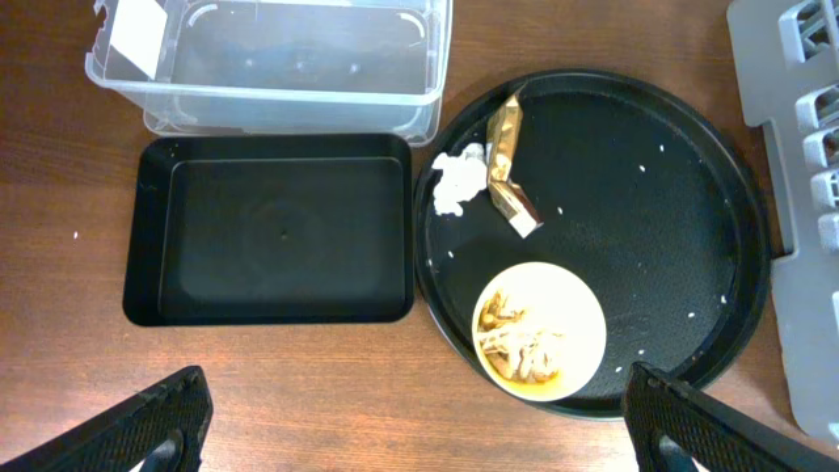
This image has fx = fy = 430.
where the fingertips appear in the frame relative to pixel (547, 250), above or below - below
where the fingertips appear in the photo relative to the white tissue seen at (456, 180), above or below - below
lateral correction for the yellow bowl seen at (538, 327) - right
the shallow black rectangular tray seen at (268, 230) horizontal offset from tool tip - left: 15.9 cm
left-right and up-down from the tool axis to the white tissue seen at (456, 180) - right: 3.7 cm, then down: 6.7 cm
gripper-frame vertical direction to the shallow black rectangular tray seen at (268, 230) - down
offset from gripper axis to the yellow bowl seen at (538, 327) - right: 11.5 cm, then down: 18.9 cm
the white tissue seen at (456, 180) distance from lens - 43.6 cm
